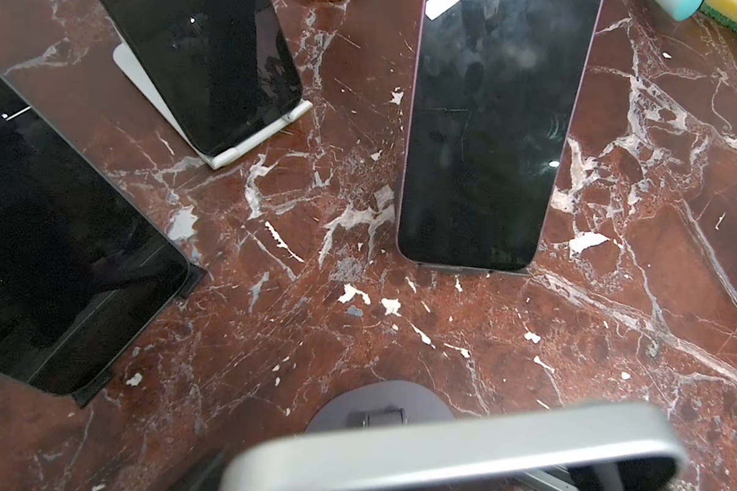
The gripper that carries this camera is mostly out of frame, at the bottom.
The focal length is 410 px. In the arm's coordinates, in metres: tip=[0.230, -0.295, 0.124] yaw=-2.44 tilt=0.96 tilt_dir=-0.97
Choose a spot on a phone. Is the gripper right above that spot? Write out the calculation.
Phone: at (444, 442)
Spot straight below the gripper: (415, 476)
Offset right in the image ≈ -0.002 m
Offset up in the image ≈ 0.004 m
Image right, in the arm's axes = (cos(yaw), sin(yaw)) = (cos(-2.44), sin(-2.44)) = (-0.764, -0.645)
Image up, in the arm's axes = (-sin(yaw), cos(yaw)) = (0.645, -0.764)
Move = offset right × image right + offset up × image up = -0.002 × (-0.764, -0.645) + 0.004 × (0.645, -0.764) = (0.004, -0.002) m
Target = tip + move = (0.230, -0.295) + (0.004, -0.002) = (0.234, -0.297) m
Length of the move = √(0.004² + (-0.002)²) = 0.004 m
Lined up (within 0.02 m)? 0.004 < 0.02, so yes
